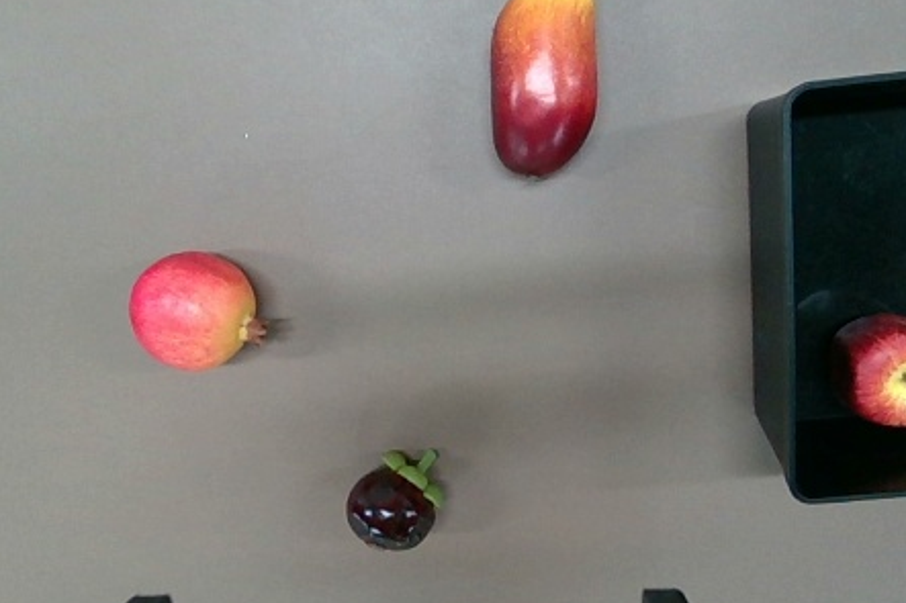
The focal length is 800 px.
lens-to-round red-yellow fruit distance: 19 inches
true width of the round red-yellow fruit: 3 inches
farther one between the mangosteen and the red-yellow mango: the mangosteen
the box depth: 18 inches
